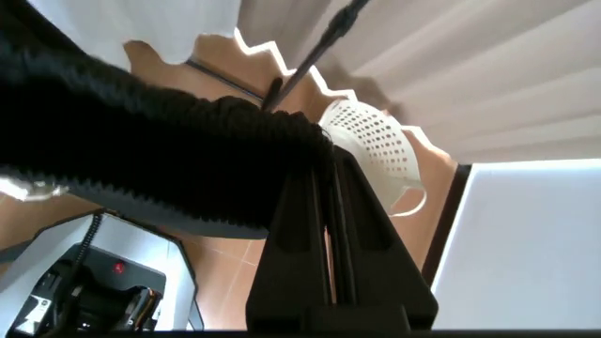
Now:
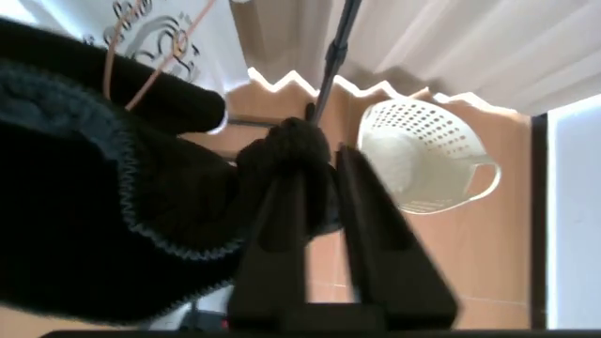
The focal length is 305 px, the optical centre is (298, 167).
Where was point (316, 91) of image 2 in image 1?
[289, 70]
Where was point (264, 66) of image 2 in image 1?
[247, 26]
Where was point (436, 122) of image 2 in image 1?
[387, 138]
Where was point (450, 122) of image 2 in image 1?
[399, 142]
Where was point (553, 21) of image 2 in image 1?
[509, 84]
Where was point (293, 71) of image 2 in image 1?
[273, 42]
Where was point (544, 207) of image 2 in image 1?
[444, 242]
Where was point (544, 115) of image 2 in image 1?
[468, 166]
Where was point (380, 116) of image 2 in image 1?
[341, 115]
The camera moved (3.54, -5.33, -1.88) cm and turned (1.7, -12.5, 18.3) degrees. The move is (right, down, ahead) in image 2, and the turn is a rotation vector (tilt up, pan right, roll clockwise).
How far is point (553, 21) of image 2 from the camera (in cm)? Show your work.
In image 1: (509, 84)
Lens distortion: small
Without the rotation = (509, 84) rotated by (-1.7, 12.5, -18.3) degrees = (576, -6)
Parallax in y = -6 − 21 = -27 px
Pixels from centre = -6 − 167 = -173 px
Depth = (focal length × move down − pixels from centre × move ahead) / parallax = (305 × (-5.33) − (-173) × (-1.88)) / (-27) = (-1625.65 − 325.24) / (-27) = -1950.89 / (-27) = 72.3 cm
